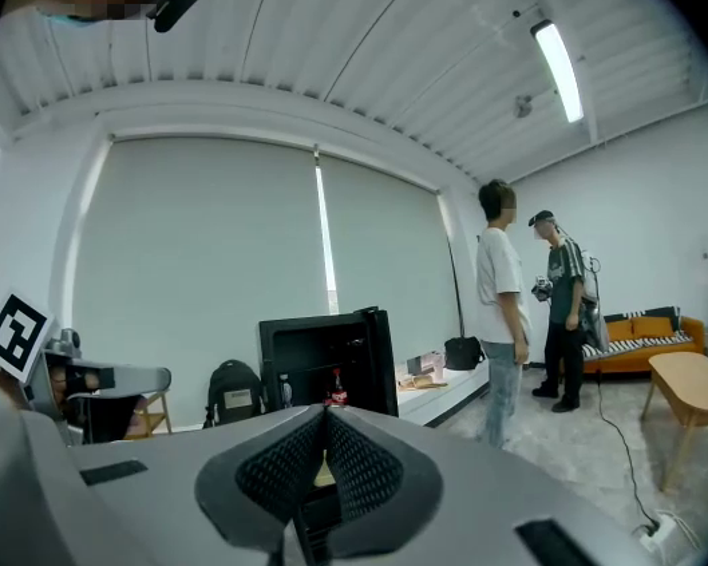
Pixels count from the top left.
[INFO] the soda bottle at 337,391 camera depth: 0.70m
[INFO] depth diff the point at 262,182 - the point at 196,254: 0.33m
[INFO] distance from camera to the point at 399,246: 1.95m
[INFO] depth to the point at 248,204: 1.26m
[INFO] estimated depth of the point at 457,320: 2.30m
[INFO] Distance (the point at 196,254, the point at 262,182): 0.72m
